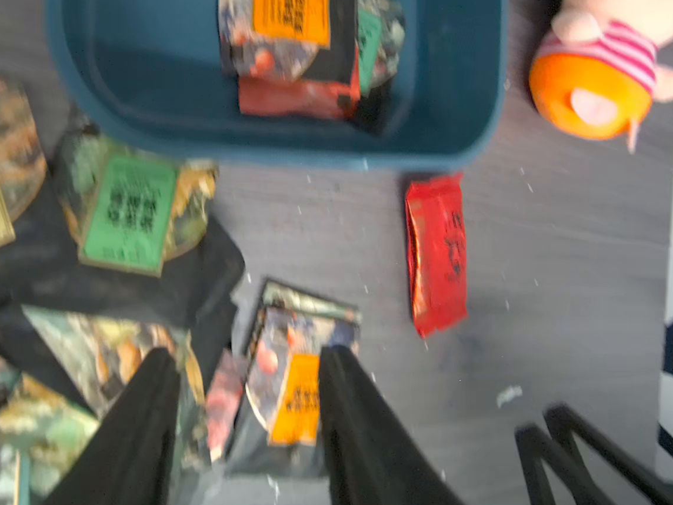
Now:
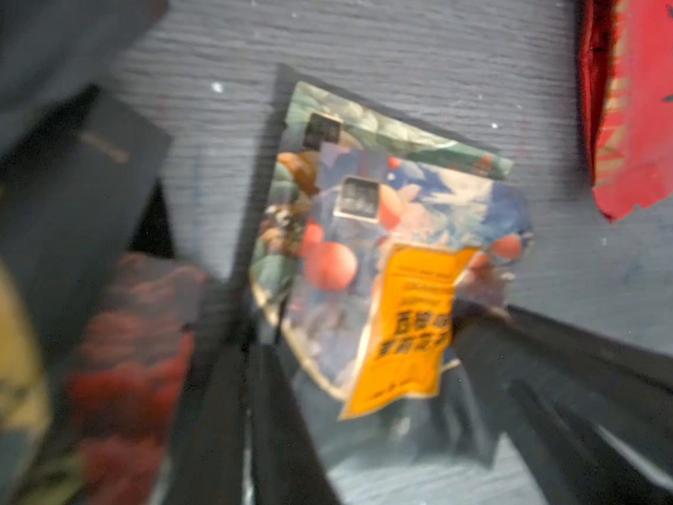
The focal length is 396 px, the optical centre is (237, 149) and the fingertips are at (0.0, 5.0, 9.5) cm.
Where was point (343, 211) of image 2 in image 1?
[274, 338]
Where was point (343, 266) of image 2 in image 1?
[272, 363]
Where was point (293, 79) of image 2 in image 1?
[267, 280]
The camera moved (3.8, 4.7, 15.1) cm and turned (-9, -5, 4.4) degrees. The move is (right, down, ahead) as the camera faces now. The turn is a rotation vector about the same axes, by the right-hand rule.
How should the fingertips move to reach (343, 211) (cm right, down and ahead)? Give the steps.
Match in image 1: (274, 338)
Lens distortion: small, but non-square pixels can throw off triangulation
Estimated depth ≈ 9.3 cm
Right of the camera = (x - centre x) × depth / focal length = (343 - 237) × 9.3 / 396 = 2.5 cm
Down from the camera = (y - centre y) × depth / focal length = (211 - 149) × 9.3 / 396 = 1.5 cm
Offset = (right, down, depth) - fingertips = (2.5, 1.5, 9.3) - (0.0, 5.0, 9.5) = (2.5, -3.5, -0.2) cm
Is that point where the fingertips would close? no
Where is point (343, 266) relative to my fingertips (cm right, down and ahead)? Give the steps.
Match in image 1: (272, 363)
Lens distortion: small, but non-square pixels can throw off triangulation
Estimated depth ≈ 9.3 cm
Right of the camera = (x - centre x) × depth / focal length = (343 - 237) × 9.3 / 396 = 2.5 cm
Down from the camera = (y - centre y) × depth / focal length = (266 - 149) × 9.3 / 396 = 2.7 cm
Offset = (right, down, depth) - fingertips = (2.5, 2.7, 9.3) - (0.0, 5.0, 9.5) = (2.5, -2.3, -0.2) cm
Is that point where the fingertips would close? no
